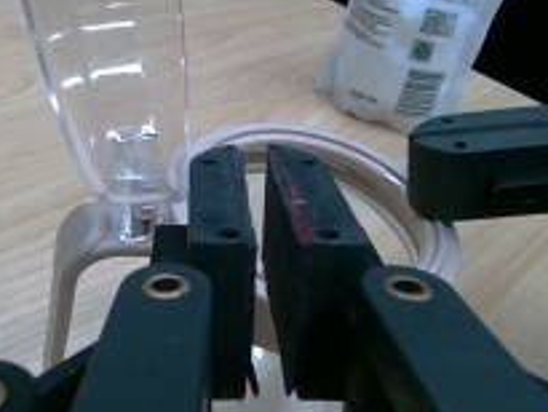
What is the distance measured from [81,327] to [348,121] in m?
0.24

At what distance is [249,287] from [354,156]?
0.11 metres

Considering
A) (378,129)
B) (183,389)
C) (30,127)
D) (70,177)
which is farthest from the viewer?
(378,129)

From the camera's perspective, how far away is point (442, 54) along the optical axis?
35.7 centimetres

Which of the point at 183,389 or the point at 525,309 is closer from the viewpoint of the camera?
the point at 183,389

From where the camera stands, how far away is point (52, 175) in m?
0.28

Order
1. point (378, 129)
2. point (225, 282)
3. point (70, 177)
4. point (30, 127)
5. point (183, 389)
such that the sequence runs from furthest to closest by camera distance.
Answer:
1. point (378, 129)
2. point (30, 127)
3. point (70, 177)
4. point (225, 282)
5. point (183, 389)

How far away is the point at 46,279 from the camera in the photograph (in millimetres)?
229

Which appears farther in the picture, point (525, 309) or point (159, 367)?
point (525, 309)

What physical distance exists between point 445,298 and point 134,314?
0.04m

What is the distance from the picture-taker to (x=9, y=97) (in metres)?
0.32

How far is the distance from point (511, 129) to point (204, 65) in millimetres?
286

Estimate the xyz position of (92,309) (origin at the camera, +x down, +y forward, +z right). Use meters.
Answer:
(0.041, 0.225, -0.072)

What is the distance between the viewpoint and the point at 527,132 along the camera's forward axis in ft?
0.50

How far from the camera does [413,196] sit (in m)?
0.16

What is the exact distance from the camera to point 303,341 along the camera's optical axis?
0.08m

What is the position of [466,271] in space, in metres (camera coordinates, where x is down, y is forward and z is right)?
(0.032, 0.304, 0.093)

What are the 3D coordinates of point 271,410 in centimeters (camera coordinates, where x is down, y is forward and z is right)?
(7.2, 21.3, -0.2)

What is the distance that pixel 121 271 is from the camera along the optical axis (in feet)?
0.80

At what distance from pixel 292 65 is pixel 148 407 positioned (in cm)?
41.0

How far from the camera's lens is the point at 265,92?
1.302 feet

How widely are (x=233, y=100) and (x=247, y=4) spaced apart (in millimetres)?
181

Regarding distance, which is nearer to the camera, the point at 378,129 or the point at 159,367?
the point at 159,367
